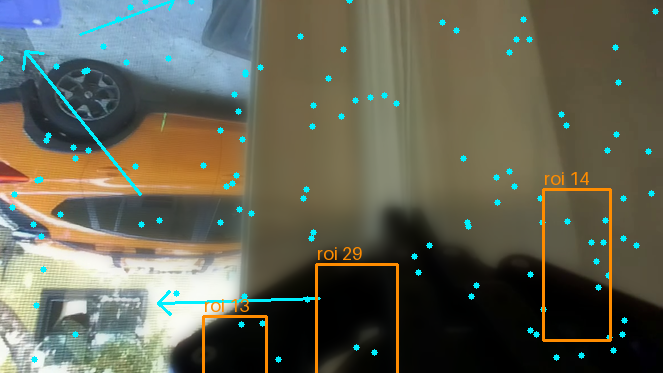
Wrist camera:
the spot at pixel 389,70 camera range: 9.2 inches
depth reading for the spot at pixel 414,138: 8.6 inches
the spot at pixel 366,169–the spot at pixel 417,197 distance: 1.6 inches
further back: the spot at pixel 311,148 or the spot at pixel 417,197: The spot at pixel 311,148
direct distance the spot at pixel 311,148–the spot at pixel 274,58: 2.5 inches
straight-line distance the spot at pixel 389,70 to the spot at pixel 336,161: 2.3 inches
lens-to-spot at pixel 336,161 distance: 9.6 inches
